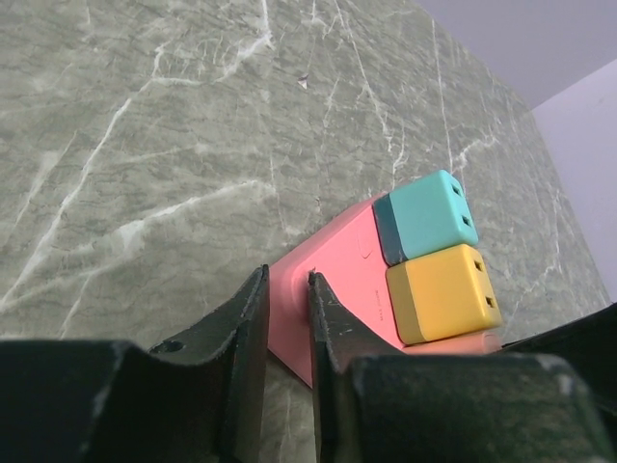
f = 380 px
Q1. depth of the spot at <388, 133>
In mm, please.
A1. Approximately 342 mm

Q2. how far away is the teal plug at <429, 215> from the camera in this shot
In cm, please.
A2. Approximately 19.2 cm

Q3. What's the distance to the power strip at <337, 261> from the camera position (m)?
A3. Approximately 0.175 m

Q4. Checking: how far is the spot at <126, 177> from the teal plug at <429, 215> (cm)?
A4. Approximately 14.7 cm

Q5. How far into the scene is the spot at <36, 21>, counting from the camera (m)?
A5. Approximately 0.174 m

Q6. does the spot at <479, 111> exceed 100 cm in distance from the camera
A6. Nope

